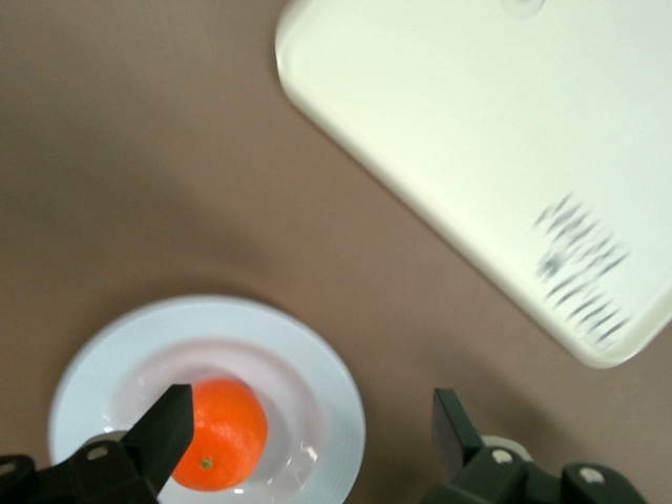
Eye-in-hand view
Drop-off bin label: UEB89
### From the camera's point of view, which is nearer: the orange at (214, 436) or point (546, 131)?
orange at (214, 436)

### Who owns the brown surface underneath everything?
I can't tell from the photo who owns it.

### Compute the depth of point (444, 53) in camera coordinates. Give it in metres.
0.284

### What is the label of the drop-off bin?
UEB89

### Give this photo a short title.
Orange Fruit on a White Plate

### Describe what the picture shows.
An orange fruit sits on a white plate on a brown surface, with a large white tray-like object nearby and black gripper fingers at the bottom edge.

